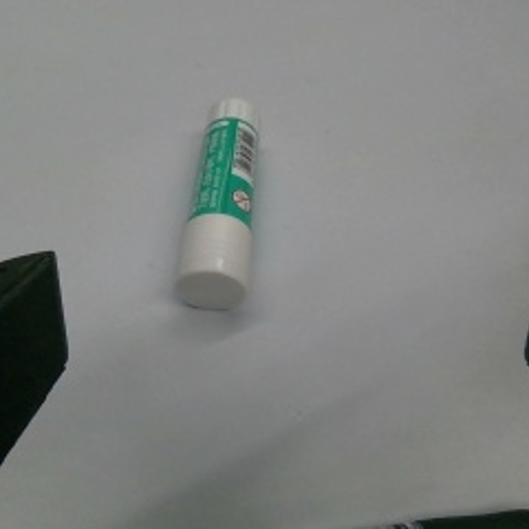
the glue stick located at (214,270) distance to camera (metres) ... 0.162
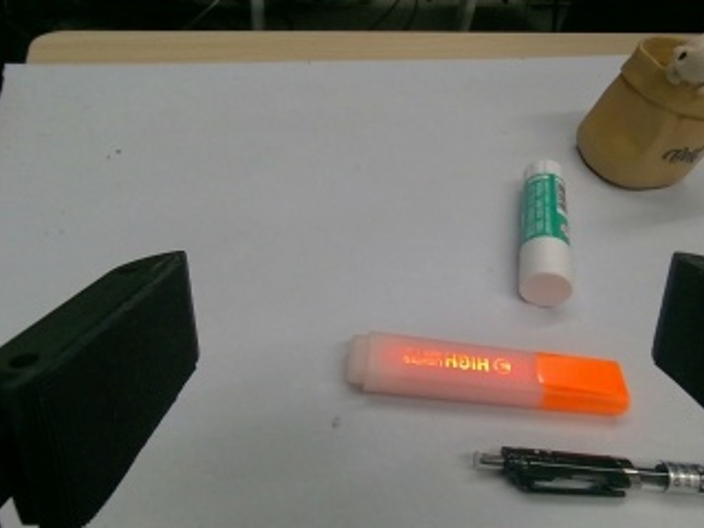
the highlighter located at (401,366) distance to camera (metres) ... 0.194
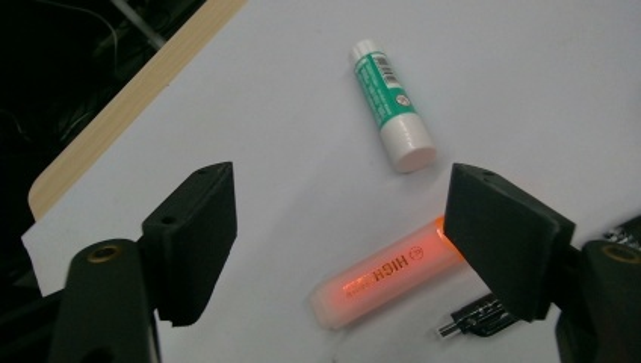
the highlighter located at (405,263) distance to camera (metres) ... 0.171
